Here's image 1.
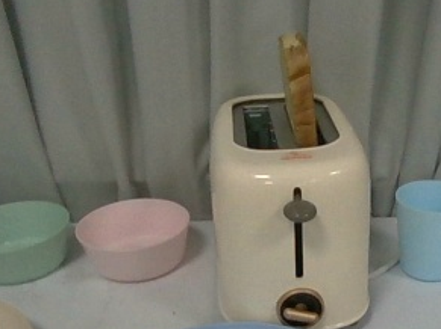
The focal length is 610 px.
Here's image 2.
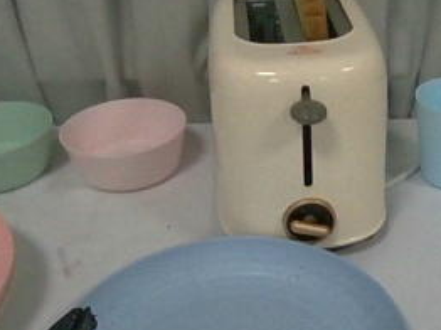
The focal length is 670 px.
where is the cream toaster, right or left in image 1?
right

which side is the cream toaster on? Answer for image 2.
right

